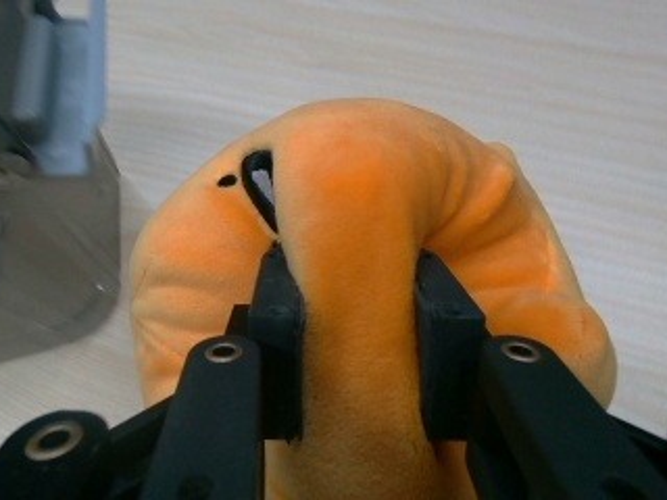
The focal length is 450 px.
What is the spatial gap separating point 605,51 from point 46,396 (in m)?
0.389

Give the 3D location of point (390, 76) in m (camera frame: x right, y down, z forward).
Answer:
(0.038, -0.117, 0.305)

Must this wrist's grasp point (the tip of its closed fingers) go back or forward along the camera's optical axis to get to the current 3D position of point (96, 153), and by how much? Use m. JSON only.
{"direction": "forward", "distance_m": 0.038}

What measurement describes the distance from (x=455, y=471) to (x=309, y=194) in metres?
0.058

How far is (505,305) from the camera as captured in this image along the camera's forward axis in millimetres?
111

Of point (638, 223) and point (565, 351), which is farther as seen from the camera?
point (638, 223)

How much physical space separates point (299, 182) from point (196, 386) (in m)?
0.047

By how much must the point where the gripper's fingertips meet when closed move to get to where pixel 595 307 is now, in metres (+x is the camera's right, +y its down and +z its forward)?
(0.124, 0.019, 0.113)

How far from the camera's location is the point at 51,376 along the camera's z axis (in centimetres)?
21.2

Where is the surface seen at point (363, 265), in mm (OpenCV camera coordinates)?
(6, 3, 86)

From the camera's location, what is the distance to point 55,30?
164mm

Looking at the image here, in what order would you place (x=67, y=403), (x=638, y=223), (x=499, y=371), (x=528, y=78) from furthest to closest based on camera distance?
1. (x=528, y=78)
2. (x=638, y=223)
3. (x=67, y=403)
4. (x=499, y=371)

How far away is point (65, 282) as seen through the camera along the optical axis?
0.201 meters

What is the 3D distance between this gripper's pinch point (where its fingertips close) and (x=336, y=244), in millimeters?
27

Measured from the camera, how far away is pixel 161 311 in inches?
4.11

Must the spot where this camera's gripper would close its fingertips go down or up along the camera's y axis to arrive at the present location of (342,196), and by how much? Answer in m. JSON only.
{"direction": "up", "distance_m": 0.019}

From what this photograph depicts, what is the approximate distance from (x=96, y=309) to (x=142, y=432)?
0.627 feet

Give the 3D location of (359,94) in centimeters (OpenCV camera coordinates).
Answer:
(1.7, -10.2, 29.8)

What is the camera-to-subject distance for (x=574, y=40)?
1.032 ft

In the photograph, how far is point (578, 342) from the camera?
0.100 meters

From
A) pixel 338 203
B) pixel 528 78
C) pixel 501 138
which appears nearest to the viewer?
pixel 338 203

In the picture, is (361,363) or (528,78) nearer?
(361,363)

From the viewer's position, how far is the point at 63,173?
144 mm

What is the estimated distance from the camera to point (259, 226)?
0.108 meters

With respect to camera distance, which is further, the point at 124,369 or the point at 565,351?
the point at 124,369

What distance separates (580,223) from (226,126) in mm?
215

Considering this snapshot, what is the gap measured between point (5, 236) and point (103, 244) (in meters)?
0.063
